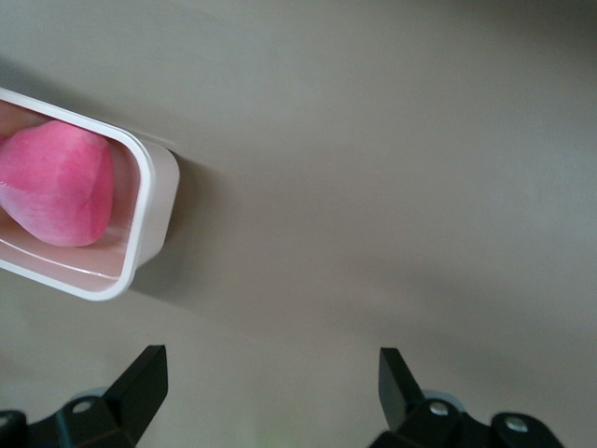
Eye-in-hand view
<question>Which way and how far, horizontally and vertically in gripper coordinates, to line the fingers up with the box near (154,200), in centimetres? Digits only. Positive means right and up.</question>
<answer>[-18.4, 5.6]</answer>
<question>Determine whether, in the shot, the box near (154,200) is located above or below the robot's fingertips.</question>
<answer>above</answer>
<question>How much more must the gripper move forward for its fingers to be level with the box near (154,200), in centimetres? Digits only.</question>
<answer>33.2</answer>
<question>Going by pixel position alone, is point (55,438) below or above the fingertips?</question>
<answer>below</answer>
